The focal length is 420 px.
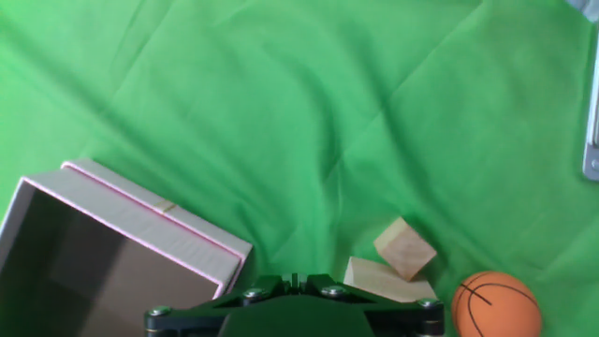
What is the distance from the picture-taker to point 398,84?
1.063 ft

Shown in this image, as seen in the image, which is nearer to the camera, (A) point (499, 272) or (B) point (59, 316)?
(A) point (499, 272)

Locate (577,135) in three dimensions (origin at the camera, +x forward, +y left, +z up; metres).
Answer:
(0.319, -0.207, 0.022)

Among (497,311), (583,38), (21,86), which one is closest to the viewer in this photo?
(497,311)

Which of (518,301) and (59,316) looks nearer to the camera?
(518,301)

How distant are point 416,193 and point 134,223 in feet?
0.68

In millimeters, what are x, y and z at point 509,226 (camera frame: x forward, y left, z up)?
(329, -161, -47)

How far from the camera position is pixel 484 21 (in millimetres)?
315

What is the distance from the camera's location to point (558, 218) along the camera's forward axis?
12.85 inches

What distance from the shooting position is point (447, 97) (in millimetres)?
323

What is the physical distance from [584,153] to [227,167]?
10.60 inches

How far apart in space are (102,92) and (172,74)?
0.193 feet

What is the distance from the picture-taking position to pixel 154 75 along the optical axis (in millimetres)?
335

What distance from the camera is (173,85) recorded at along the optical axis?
1.098 ft

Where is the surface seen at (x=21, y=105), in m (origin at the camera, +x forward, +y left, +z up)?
(0.343, 0.228, 0.048)

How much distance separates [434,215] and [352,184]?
0.225 ft

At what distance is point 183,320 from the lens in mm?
114

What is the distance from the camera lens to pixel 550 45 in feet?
1.03

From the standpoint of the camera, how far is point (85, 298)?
13.86 inches

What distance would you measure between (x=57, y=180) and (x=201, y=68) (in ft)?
0.42

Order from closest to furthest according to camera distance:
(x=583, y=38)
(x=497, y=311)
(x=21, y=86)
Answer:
(x=497, y=311), (x=583, y=38), (x=21, y=86)

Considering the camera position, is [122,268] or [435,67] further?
[122,268]

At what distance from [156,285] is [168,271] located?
0.053 ft
